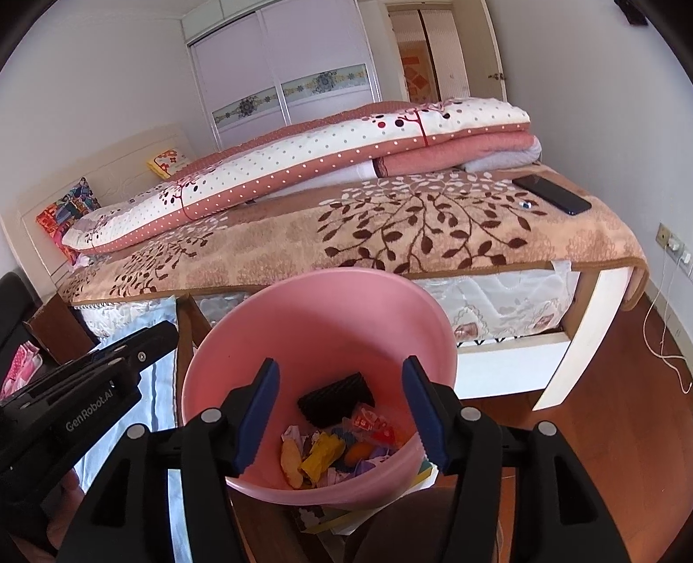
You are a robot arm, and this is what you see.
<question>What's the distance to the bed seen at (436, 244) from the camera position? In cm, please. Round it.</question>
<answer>Around 34 centimetres.</answer>
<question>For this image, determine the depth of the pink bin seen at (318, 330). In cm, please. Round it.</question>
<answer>Around 31 centimetres.</answer>
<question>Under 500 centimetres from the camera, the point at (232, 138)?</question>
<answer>Yes.</answer>
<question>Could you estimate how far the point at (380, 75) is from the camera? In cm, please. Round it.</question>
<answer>Around 196 centimetres.</answer>
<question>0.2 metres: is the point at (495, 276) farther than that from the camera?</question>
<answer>Yes.</answer>
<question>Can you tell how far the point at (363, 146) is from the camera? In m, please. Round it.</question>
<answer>Around 0.49 metres.</answer>
